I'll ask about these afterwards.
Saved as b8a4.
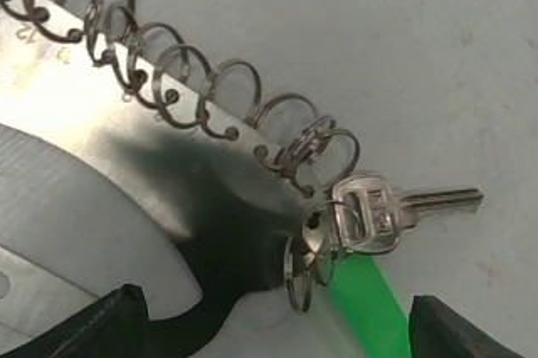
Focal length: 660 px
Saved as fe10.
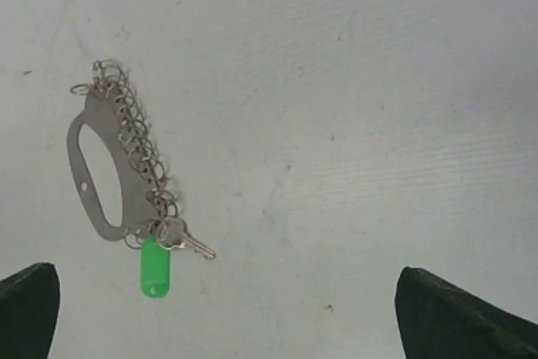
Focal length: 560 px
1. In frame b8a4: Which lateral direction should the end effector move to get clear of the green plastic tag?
left
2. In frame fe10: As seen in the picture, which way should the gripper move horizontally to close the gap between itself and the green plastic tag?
left
